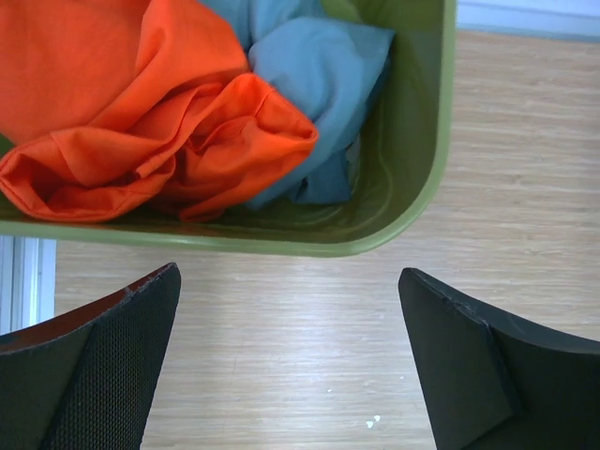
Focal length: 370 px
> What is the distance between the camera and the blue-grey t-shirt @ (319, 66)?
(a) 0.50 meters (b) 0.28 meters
(b)
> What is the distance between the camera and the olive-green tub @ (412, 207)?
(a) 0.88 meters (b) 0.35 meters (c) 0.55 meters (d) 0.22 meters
(d)
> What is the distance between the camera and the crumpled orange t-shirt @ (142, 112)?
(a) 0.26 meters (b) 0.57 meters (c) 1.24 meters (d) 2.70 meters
(a)
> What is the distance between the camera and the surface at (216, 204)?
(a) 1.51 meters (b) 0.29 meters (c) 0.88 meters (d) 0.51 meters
(b)
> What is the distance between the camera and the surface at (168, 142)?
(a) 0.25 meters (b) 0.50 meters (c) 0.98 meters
(a)
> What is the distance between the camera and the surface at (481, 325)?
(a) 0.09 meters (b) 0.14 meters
(a)
